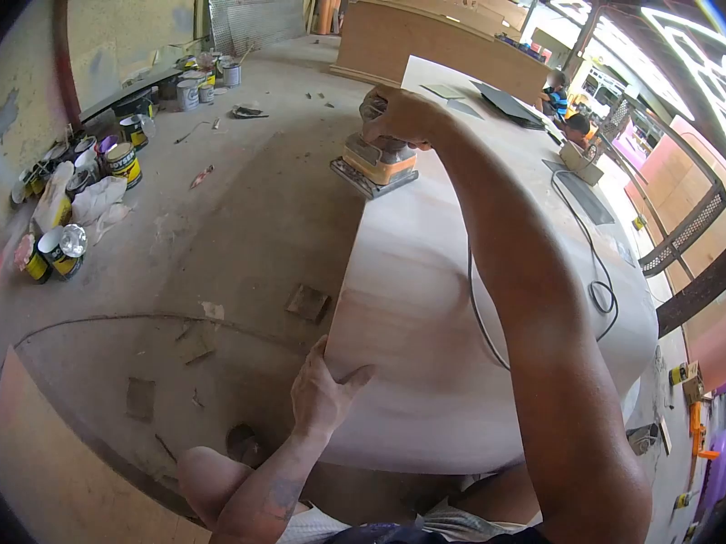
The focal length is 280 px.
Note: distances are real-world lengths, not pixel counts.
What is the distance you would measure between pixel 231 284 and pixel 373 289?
0.715m

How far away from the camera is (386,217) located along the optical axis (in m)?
0.383

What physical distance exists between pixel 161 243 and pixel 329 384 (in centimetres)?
95.5

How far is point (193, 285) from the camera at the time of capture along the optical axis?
838 mm

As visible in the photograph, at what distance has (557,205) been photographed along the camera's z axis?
0.562 metres

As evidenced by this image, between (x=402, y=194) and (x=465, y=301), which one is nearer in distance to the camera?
(x=465, y=301)

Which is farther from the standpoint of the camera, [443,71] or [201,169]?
[201,169]

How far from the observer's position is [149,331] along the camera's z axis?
2.261ft

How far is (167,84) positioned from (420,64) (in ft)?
6.523

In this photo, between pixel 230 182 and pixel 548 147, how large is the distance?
1384mm

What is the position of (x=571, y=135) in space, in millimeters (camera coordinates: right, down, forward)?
(1542, -1007, 1438)

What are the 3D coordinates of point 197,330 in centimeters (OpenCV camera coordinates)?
(-52.9, 18.8, 76.4)

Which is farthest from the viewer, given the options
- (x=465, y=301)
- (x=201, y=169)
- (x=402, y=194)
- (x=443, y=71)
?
(x=201, y=169)

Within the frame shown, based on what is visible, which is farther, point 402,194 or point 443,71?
point 443,71

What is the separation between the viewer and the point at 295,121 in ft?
5.128

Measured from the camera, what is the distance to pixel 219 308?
2.716 feet

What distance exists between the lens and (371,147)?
14.62 inches

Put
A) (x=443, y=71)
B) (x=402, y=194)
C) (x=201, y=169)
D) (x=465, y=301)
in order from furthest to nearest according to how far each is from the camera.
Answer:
(x=201, y=169), (x=443, y=71), (x=402, y=194), (x=465, y=301)

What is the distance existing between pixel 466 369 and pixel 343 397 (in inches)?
7.43

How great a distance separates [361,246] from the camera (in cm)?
36.1

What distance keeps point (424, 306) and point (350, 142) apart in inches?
10.33

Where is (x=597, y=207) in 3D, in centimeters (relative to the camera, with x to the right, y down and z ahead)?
(77.2, -20.8, 65.5)

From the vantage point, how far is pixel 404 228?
0.377 meters
